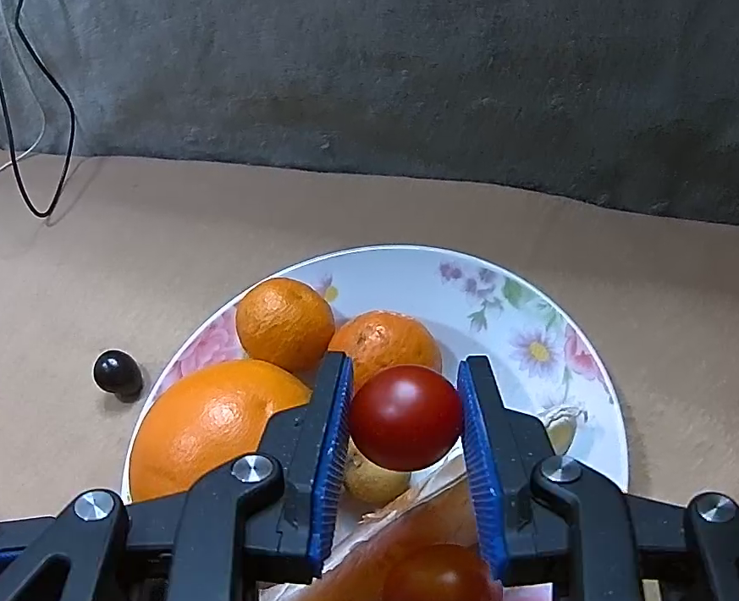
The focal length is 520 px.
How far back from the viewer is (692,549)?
61mm

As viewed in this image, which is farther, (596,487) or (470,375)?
(470,375)

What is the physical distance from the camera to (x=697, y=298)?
186 millimetres

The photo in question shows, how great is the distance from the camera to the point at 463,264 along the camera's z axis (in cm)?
19.3

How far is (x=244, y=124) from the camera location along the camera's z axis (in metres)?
0.29

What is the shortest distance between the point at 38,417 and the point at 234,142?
0.20 m

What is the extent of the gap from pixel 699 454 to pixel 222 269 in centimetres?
23.7

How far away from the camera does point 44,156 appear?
0.43 m

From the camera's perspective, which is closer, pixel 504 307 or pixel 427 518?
pixel 427 518

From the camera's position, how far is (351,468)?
0.534 ft

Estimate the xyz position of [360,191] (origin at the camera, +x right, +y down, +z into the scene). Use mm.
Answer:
(-5, -59, 277)

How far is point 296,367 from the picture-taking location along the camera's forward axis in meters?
0.18

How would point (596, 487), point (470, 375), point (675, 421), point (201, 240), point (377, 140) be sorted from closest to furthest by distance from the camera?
point (596, 487) < point (470, 375) < point (675, 421) < point (377, 140) < point (201, 240)

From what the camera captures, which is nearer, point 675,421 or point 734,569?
point 734,569

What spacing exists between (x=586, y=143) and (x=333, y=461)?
0.18 meters

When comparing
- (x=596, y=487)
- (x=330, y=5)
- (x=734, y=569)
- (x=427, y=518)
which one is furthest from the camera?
(x=330, y=5)

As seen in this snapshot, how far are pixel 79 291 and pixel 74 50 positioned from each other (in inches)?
6.55

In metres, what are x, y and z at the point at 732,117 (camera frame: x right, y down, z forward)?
(0.142, -0.068, 0.158)

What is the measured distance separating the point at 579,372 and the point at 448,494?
0.06 meters

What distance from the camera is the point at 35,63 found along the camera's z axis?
1.039 ft

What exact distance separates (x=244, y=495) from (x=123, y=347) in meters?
0.21

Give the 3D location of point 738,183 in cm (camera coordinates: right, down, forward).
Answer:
(16.1, -4.7, 18.2)

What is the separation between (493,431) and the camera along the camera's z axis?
3.66 inches
